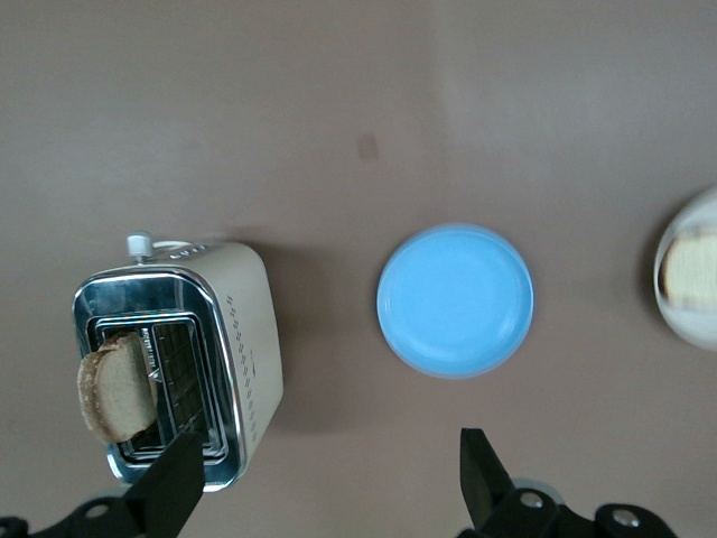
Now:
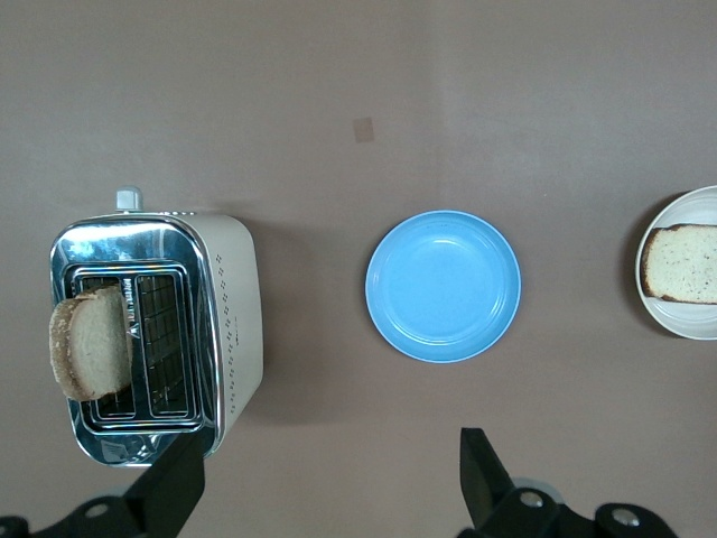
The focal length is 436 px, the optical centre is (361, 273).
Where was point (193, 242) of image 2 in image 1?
[202, 290]
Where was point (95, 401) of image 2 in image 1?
[128, 441]
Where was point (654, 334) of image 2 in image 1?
[673, 341]
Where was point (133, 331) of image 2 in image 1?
[155, 375]
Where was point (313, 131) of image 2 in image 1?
[317, 153]
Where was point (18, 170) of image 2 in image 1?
[39, 207]
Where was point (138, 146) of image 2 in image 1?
[147, 177]
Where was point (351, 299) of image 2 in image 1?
[364, 316]
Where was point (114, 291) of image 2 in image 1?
[135, 337]
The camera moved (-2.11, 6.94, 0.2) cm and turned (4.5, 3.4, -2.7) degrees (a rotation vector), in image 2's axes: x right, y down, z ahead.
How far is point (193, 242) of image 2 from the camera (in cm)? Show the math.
Same point in image 1: (202, 290)
Lens distortion: small
Without the rotation = (202, 290) rotated by (-4.5, -3.4, 2.7) degrees = (170, 317)
Shift in y = 317 − 242 = 75 px
Pixels from centre = 317 − 273 = 44 px
Depth = (focal length × move down − pixels from centre × move ahead) / shift = (436 × 6.94 − 44 × 0.2) / 75 = (3025.84 − 8.8) / 75 = 3017.04 / 75 = 40.2 cm
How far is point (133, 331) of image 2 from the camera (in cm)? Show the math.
Same point in image 1: (155, 375)
Lens distortion: small
Without the rotation = (155, 375) rotated by (-4.5, -3.4, 2.7) degrees = (112, 405)
Shift in y = 405 − 331 = 74 px
Pixels from centre = 405 − 273 = 132 px
Depth = (focal length × move down − pixels from centre × move ahead) / shift = (436 × 6.94 − 132 × 0.2) / 74 = (3025.84 − 26.4) / 74 = 2999.44 / 74 = 40.5 cm
